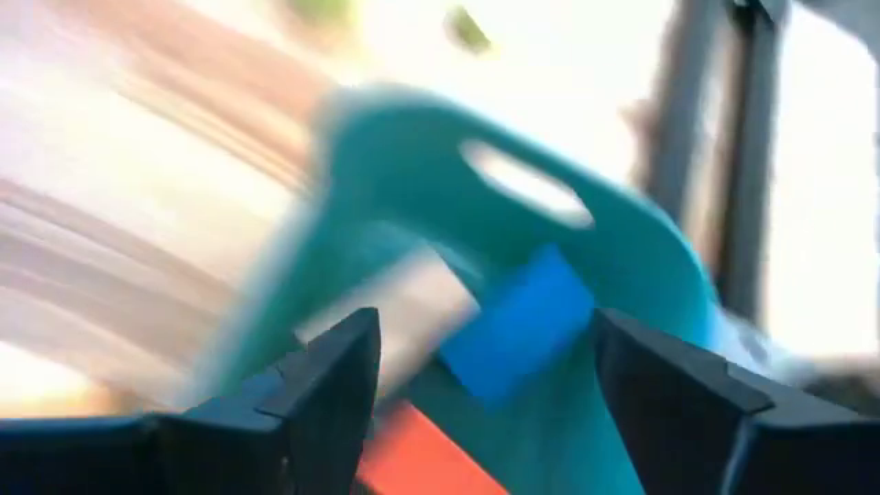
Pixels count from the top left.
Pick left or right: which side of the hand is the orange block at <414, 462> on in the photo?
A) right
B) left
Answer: B) left
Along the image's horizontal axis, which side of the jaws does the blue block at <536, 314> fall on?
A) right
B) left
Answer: A) right
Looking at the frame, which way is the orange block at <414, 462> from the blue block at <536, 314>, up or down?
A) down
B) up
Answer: A) down
